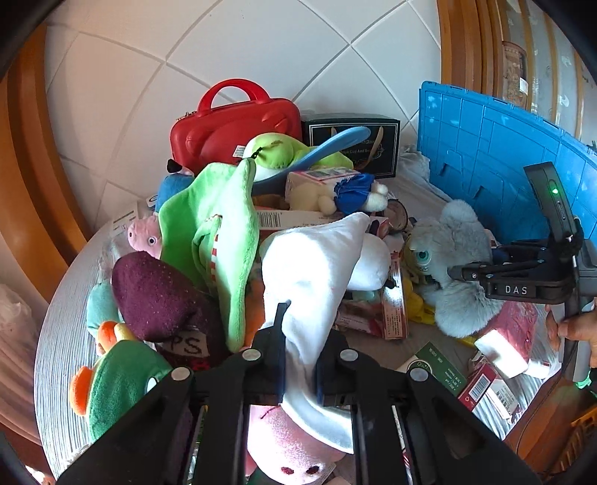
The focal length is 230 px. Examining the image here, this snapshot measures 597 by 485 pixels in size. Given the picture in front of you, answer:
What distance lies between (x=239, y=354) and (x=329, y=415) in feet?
0.146

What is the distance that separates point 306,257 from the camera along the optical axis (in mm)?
112

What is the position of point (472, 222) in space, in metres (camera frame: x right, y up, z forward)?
(0.189, 0.032, 0.192)

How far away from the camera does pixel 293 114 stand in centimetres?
43.2

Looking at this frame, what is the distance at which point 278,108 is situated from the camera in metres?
0.412

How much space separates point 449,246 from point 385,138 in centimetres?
45.0

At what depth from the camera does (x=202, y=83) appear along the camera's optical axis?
0.490 metres

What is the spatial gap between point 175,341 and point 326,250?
0.481ft

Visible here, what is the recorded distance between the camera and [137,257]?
0.201 m

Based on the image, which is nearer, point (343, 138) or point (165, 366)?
point (165, 366)

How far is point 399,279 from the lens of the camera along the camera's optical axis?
246mm

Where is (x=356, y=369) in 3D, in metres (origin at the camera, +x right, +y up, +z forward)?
(0.020, -0.040, 0.070)

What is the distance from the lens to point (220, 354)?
6.49 inches

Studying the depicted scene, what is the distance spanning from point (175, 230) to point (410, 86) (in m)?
0.984

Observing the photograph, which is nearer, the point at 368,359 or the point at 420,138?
the point at 368,359

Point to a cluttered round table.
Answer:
(56, 336)

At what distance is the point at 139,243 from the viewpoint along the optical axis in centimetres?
33.8

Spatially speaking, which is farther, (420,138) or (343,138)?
(420,138)

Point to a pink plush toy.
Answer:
(291, 440)
